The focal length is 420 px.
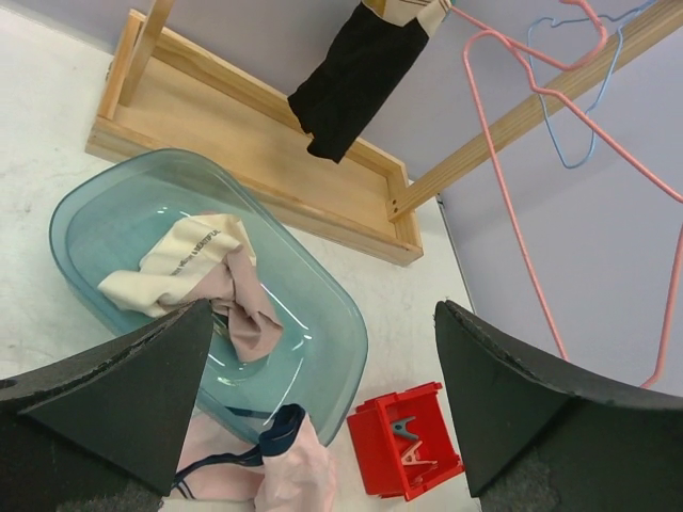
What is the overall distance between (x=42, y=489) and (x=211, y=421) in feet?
1.381

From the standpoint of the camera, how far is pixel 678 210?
724 mm

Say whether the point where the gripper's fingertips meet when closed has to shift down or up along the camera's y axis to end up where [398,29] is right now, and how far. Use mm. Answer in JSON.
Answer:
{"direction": "up", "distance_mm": 284}

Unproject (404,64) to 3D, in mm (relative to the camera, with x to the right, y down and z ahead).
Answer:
(78, -234, 498)

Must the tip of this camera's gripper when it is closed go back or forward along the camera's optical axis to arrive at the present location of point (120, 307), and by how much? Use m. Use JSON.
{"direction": "forward", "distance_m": 0.280}

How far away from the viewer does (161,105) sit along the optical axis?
1.978 ft

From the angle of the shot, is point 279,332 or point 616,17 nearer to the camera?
point 279,332

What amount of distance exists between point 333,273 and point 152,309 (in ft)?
1.054

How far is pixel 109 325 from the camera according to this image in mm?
386

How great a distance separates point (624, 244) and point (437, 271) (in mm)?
352

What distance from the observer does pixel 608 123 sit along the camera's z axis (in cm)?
83.0

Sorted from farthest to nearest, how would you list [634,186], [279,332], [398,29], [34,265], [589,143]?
[589,143]
[634,186]
[279,332]
[398,29]
[34,265]

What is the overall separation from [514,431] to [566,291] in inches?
34.41

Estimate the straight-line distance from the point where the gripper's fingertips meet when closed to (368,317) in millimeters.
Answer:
557

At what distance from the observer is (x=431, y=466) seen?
61.0cm

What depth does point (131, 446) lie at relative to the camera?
0.092 m

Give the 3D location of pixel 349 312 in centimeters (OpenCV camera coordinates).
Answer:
(1.4, 6.9, 56.9)

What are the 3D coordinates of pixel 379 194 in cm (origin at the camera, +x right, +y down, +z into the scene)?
(8.4, -13.8, 87.8)

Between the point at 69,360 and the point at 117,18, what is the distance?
0.661 metres

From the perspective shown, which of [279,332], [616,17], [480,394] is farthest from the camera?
[616,17]

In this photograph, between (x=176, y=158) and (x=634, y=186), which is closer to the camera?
(x=176, y=158)

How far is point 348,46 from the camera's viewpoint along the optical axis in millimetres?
511

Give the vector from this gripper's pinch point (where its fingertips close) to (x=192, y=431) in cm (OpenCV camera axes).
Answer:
(-15.0, 16.3, 29.1)

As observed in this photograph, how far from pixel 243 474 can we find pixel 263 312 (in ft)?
0.585

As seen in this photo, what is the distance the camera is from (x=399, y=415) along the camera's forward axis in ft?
2.076

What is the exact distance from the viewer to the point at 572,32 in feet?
2.383
